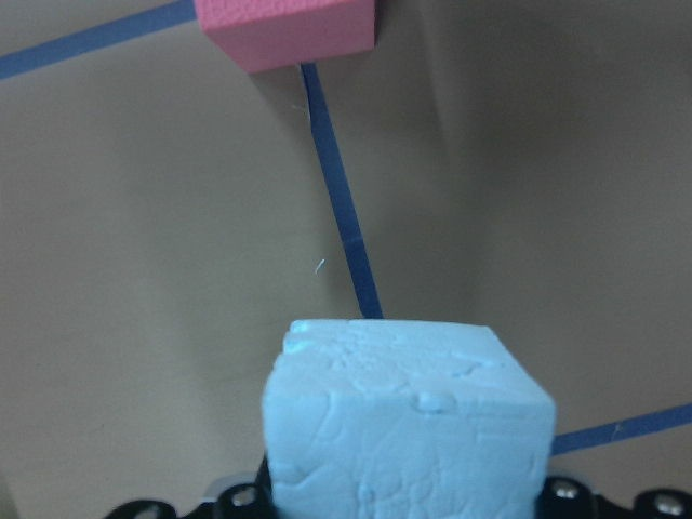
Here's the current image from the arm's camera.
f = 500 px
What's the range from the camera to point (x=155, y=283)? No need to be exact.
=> 24 centimeters.
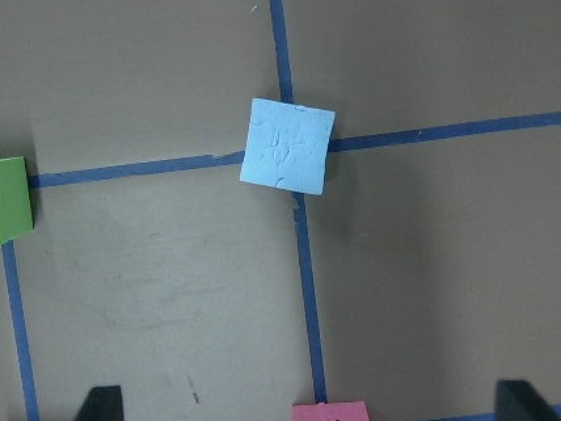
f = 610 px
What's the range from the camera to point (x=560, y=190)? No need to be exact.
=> 49 centimeters.
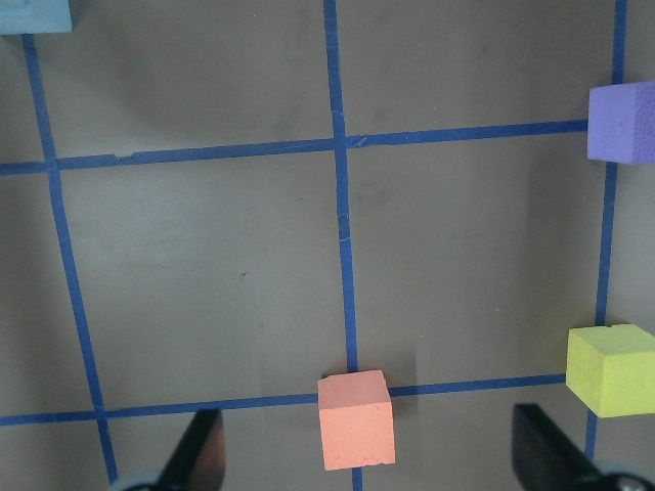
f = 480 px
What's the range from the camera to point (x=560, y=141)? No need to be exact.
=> 41 centimeters.
